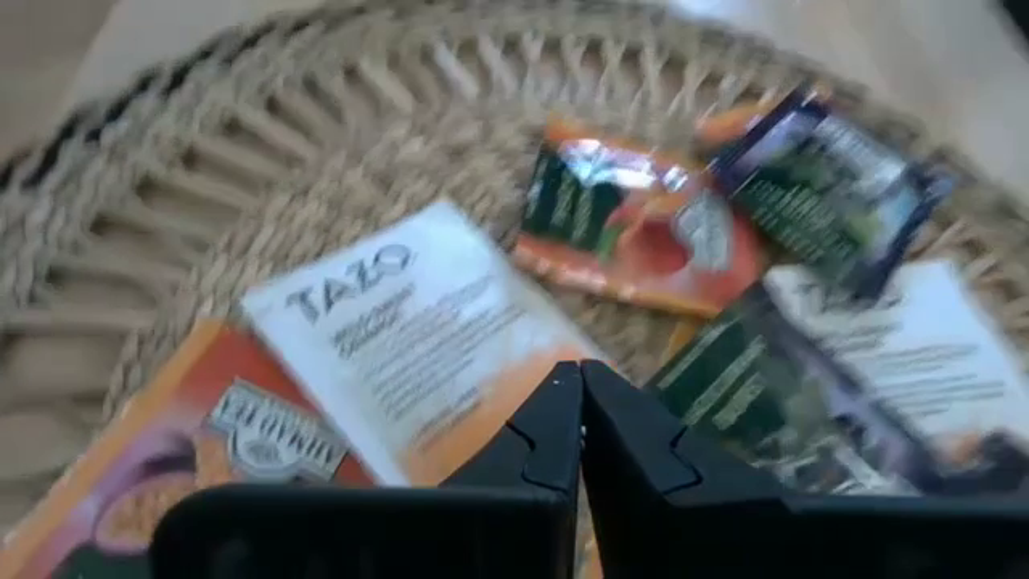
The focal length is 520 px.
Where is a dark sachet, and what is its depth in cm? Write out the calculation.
Location: (838, 195)
Endpoints: (748, 132), (908, 242)
Size in the image = √((908 - 748)² + (242 - 132)²) = 194 px
Actual size ≈ 6.4 cm
Distance = focal length × actual size / size in the image = 520 × 6.4 / 194 = 17.2 cm
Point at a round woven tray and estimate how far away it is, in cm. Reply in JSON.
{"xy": [344, 113], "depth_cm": 17.9}
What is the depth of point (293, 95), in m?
0.18
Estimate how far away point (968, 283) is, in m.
0.18
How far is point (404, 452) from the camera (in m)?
0.12
